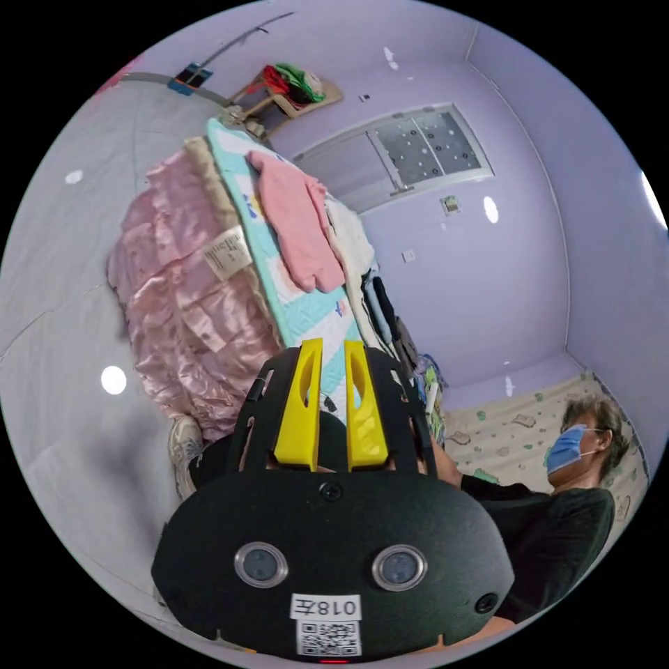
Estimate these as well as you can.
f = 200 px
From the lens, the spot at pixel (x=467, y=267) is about 1749 mm away.
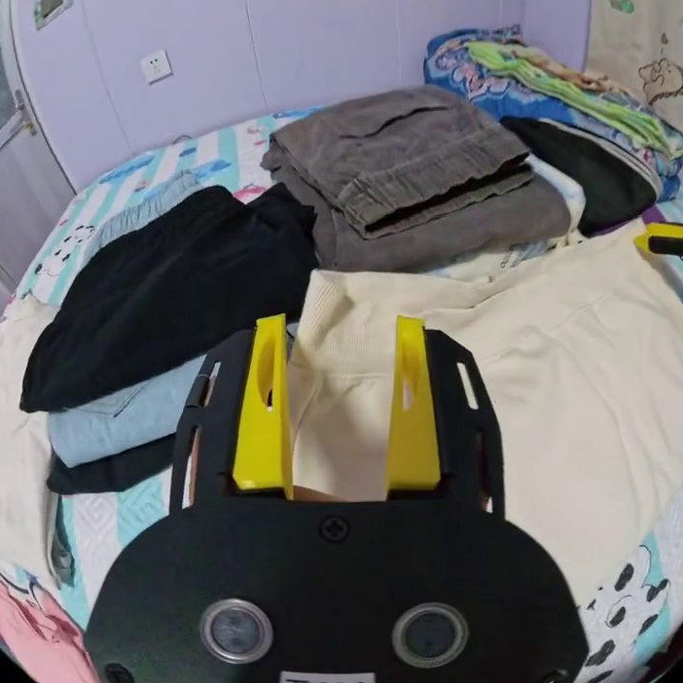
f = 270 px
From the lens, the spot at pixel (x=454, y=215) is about 261 mm away.
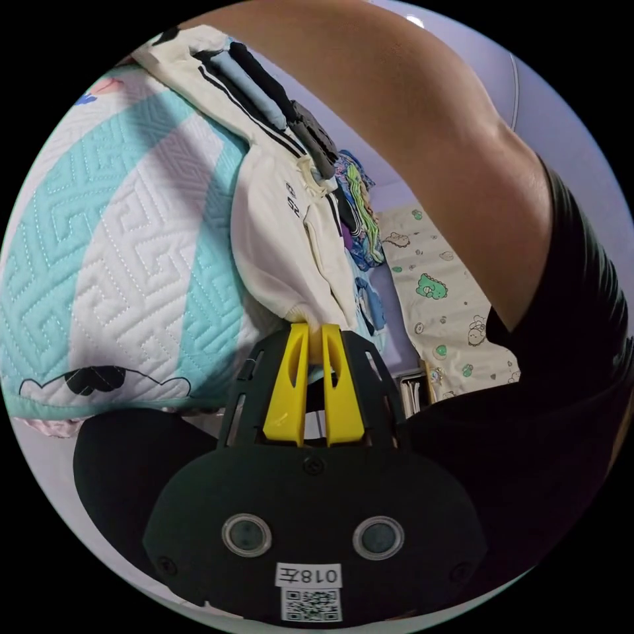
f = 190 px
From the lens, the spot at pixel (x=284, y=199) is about 376 mm away.
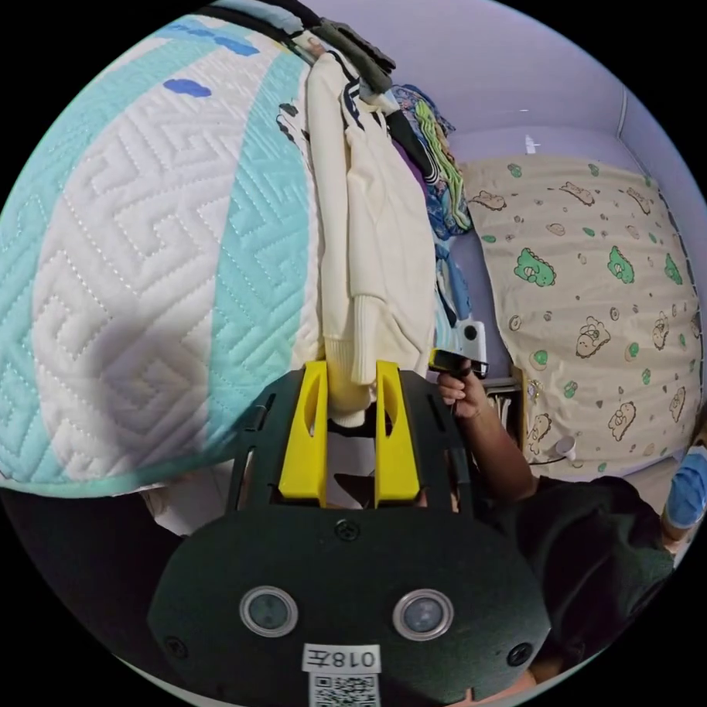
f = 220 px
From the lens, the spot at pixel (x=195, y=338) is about 85 mm away.
